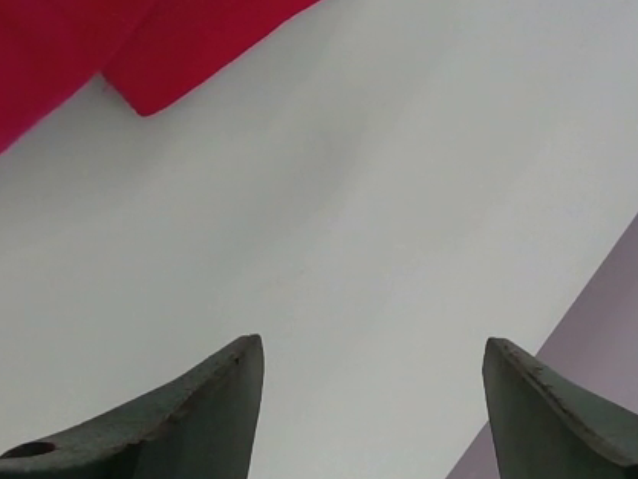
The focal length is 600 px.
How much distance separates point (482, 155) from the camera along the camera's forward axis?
0.304m

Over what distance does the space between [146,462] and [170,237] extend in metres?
0.141

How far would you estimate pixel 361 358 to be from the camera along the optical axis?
12.58 inches

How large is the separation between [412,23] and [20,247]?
0.164 metres

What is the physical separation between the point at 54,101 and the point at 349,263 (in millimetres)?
152

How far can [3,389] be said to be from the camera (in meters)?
0.206

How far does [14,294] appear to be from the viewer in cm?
19.5

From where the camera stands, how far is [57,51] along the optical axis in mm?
158

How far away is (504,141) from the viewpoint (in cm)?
30.9

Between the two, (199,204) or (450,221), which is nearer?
(199,204)

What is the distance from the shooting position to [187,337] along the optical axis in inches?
9.55

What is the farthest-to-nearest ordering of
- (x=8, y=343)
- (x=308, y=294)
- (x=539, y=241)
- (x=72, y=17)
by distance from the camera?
(x=539, y=241), (x=308, y=294), (x=8, y=343), (x=72, y=17)

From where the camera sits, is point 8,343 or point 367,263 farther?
point 367,263

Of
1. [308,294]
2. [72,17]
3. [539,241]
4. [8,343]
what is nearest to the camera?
[72,17]

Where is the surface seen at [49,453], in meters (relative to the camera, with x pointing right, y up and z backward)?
(-0.035, -0.028, -0.080)

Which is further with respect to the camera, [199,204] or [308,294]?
[308,294]

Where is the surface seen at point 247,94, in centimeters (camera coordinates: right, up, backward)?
(-2.5, 5.0, -21.2)

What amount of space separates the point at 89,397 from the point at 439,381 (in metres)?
0.226

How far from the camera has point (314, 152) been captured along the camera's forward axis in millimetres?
240

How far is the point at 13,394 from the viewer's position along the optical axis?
209 mm

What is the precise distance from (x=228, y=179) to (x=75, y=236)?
55mm

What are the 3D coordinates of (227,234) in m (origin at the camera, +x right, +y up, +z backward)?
(-0.035, 0.002, -0.233)

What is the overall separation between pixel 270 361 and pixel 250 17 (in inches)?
5.93
